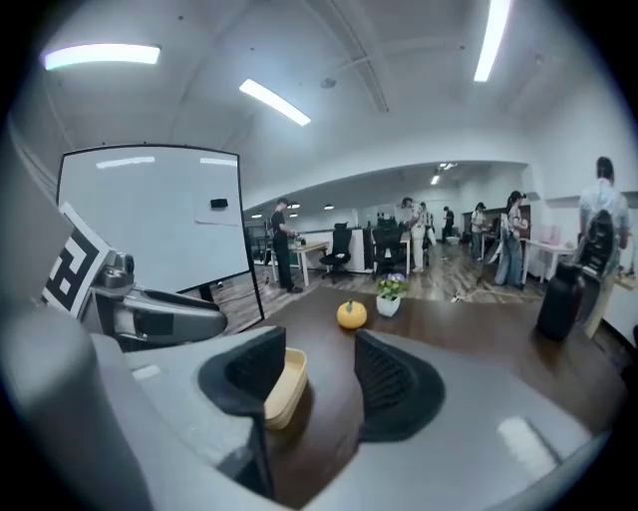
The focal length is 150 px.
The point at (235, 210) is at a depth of 36 inches.
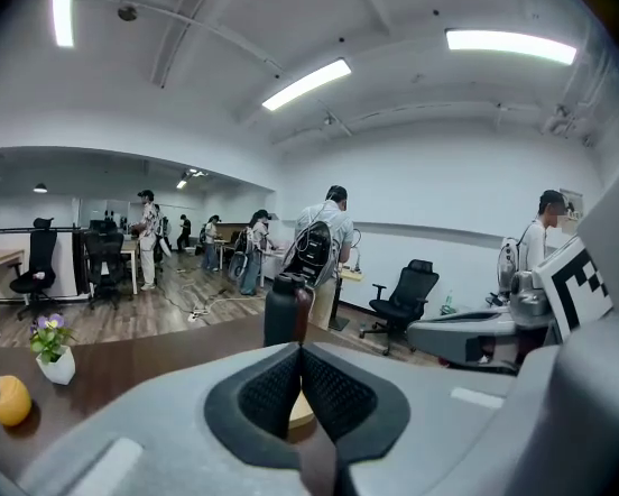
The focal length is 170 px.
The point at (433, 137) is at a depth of 74 inches.
